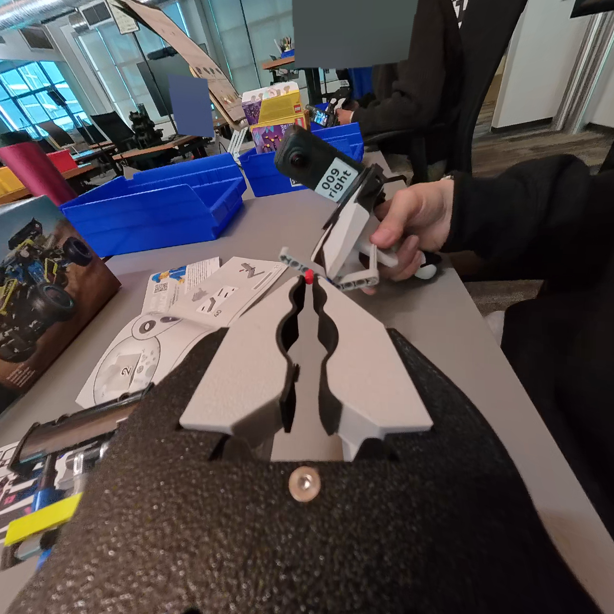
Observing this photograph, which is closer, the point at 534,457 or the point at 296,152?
the point at 534,457

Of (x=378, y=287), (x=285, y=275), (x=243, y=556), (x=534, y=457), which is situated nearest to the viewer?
(x=243, y=556)

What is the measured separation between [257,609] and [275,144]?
0.758 m

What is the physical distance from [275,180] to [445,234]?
1.721 feet

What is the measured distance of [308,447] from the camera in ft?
0.578

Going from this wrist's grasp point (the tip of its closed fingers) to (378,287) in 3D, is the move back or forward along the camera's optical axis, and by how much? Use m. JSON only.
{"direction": "forward", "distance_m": 0.134}

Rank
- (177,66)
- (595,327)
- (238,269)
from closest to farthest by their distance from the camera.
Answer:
(595,327) < (238,269) < (177,66)

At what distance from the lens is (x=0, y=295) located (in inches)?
10.15

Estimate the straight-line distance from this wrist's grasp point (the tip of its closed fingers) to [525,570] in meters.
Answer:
0.130

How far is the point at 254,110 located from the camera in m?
0.592

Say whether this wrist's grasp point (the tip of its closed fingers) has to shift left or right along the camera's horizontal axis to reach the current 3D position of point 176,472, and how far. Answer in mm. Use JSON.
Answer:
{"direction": "left", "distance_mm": 28}

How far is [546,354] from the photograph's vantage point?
198 millimetres

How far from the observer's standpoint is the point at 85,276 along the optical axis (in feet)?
1.135

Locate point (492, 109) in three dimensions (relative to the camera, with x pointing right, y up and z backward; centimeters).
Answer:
(252.4, 268.6, -350.9)

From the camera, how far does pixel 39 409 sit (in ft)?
0.815

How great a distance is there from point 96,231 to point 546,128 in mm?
4432

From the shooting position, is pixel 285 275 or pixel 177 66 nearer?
pixel 285 275

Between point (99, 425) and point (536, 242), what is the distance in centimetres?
37.9

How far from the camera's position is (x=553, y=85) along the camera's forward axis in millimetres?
2710

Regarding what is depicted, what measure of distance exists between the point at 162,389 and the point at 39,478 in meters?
0.118

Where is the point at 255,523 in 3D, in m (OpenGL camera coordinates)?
(-0.009, -0.038, -0.045)

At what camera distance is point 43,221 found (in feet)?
1.009

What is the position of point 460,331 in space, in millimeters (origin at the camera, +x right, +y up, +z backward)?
(132, -21, -221)

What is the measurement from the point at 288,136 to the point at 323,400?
0.824 ft

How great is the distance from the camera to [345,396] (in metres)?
0.072

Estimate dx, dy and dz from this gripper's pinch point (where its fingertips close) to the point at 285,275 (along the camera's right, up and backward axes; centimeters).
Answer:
(-2.9, 2.7, -18.9)

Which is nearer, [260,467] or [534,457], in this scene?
[260,467]
